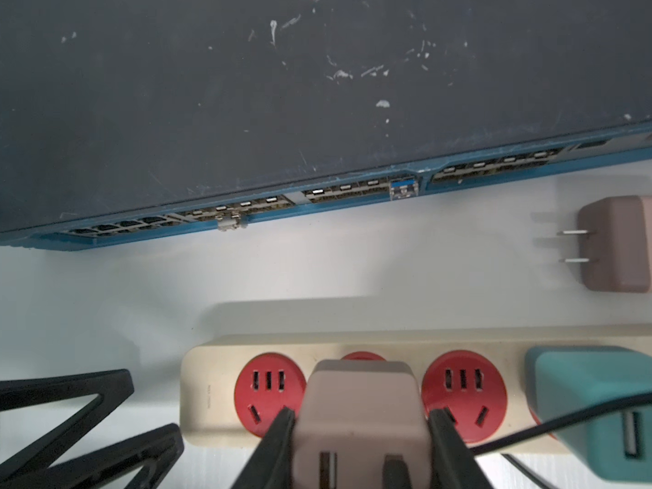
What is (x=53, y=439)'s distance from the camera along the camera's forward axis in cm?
16.9

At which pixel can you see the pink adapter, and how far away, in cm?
[356, 453], 8.3 cm

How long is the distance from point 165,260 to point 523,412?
0.212 metres

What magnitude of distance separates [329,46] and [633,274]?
0.169 meters

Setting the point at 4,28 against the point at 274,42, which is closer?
the point at 274,42

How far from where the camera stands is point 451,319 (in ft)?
0.530

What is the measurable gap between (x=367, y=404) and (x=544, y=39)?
15.6 cm

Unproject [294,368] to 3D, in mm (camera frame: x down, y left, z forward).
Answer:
(56, 14, 149)

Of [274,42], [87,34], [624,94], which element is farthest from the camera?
[87,34]

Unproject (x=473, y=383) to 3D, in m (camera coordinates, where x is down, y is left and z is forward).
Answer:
(0.057, -0.066, 0.129)

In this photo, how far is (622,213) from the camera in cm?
12.4

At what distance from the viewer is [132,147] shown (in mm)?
167

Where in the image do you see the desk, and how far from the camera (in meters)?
(356, 273), 0.177 meters

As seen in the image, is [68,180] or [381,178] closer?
[381,178]

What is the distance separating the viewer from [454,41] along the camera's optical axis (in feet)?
0.439

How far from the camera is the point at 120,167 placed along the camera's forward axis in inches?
6.60

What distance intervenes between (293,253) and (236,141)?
0.065 metres

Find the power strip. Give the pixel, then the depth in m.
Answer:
[402, 345], 0.140 m

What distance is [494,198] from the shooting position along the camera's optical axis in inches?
6.40

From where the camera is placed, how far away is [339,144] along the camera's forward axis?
0.142 metres
